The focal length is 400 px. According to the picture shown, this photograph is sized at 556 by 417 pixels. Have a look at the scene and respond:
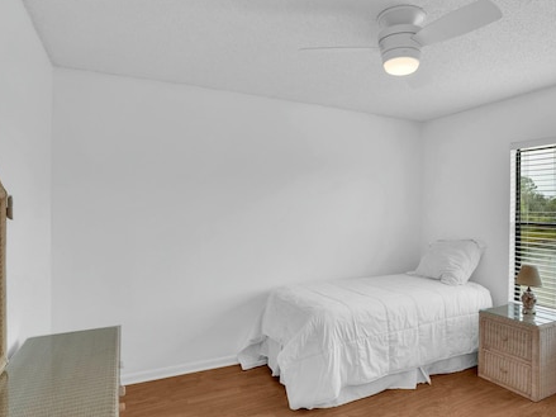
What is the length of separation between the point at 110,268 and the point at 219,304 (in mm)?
928

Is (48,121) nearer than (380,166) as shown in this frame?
Yes

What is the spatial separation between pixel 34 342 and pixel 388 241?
3312 mm

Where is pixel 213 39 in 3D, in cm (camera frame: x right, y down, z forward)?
(-38, -103, 249)

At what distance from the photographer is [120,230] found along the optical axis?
3.26m

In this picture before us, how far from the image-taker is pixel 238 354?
356 centimetres

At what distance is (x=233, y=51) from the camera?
265 cm

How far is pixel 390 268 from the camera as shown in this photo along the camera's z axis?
14.2 feet

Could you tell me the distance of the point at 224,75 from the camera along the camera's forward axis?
3130 mm

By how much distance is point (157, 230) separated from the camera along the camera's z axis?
3356mm

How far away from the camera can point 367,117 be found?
421 cm

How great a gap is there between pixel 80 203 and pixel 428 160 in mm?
3494

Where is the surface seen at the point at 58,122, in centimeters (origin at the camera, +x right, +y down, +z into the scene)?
(-158, -63, 308)

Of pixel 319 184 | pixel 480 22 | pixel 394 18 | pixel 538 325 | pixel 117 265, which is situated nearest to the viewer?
pixel 480 22

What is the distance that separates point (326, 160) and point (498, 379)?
2463 mm

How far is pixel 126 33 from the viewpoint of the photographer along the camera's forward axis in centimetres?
246

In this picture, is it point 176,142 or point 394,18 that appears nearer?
point 394,18

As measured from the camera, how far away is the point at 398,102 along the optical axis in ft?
12.2

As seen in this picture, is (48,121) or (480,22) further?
(48,121)

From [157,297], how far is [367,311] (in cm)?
171

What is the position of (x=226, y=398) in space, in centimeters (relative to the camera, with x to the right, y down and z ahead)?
(-37, 140, 296)

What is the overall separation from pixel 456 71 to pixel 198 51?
1844mm

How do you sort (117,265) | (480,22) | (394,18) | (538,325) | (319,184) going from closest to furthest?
(480,22) → (394,18) → (538,325) → (117,265) → (319,184)
